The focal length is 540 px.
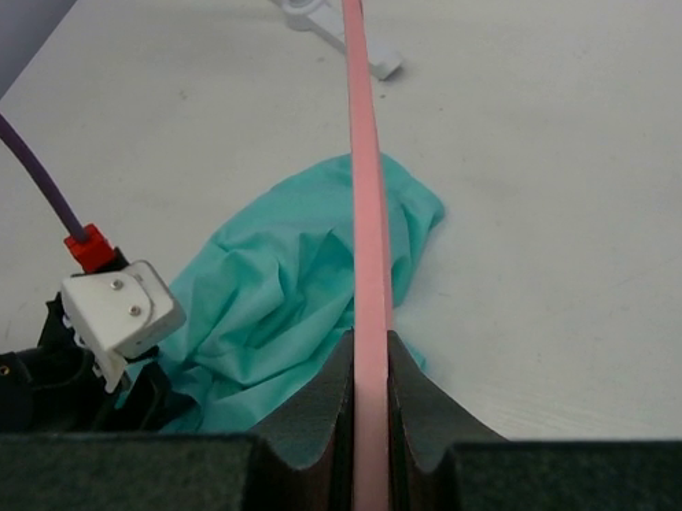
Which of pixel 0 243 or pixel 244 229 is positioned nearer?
pixel 244 229

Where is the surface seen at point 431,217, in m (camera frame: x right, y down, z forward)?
(0.085, -0.036, 0.500)

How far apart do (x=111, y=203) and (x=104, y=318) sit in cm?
38.7

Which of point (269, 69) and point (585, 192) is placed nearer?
point (585, 192)

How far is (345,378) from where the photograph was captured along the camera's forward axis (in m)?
0.109

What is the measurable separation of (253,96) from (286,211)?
0.724 ft

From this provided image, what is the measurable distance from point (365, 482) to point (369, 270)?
0.142 ft

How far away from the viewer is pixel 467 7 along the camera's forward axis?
0.643m

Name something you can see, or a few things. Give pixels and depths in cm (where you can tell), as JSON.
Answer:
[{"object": "t-shirt", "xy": [284, 296], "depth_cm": 44.7}, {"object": "hanger", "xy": [364, 132]}]

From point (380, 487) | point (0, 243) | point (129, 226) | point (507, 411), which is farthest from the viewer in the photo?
point (0, 243)

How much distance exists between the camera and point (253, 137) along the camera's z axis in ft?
2.082

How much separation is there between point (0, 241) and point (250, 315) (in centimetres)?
41.0

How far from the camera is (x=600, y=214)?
472 millimetres

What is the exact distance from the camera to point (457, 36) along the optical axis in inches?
24.60

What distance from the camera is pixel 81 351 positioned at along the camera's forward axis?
1.082 feet

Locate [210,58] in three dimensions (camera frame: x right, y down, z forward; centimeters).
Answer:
(-17.1, -26.1, 72.7)

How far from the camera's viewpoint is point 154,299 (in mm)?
309

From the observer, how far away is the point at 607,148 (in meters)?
0.502
